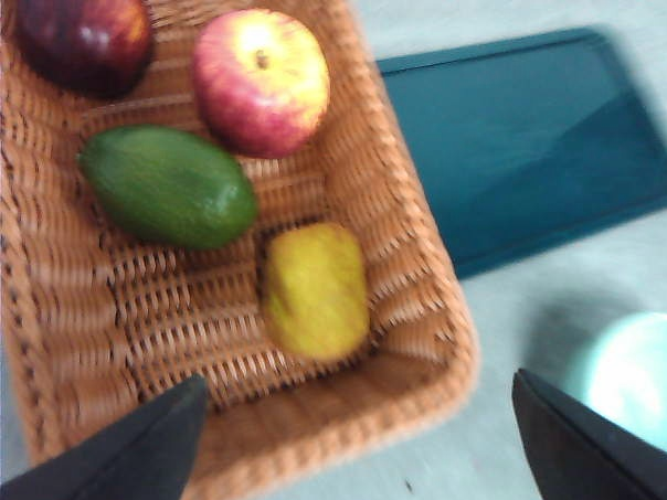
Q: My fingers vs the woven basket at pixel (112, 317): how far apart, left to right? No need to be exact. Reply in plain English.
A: Something like 13 centimetres left.
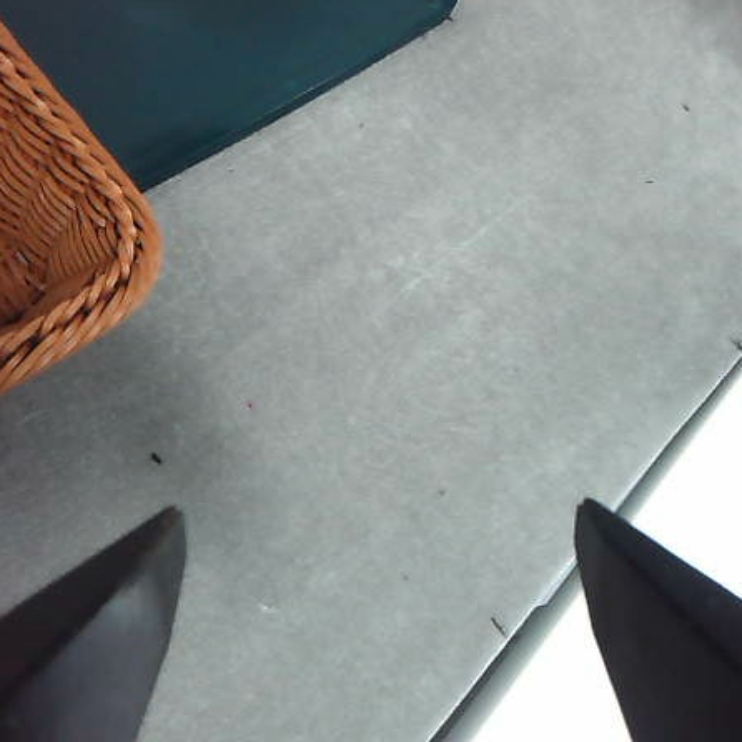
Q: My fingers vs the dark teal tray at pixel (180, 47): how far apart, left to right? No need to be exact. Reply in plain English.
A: Something like 10 centimetres left.
